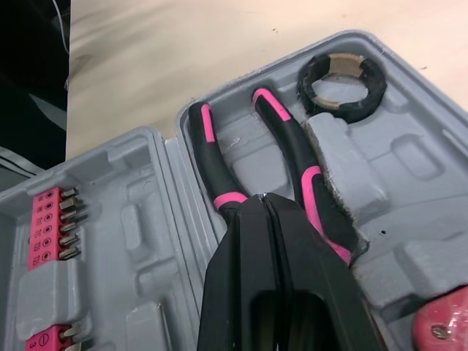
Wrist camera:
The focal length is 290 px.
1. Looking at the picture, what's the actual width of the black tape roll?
0.044 m
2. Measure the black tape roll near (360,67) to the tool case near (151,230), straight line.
0.144 m
